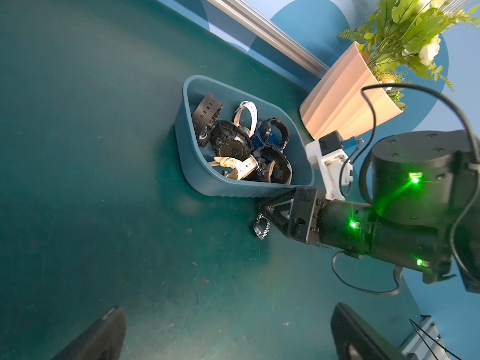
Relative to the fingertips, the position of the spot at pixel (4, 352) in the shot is lower.
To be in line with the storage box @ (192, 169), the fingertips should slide 4.6 cm to the left.
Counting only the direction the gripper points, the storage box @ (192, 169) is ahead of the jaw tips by 17.4 cm.
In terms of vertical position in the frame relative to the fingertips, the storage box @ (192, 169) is further up.
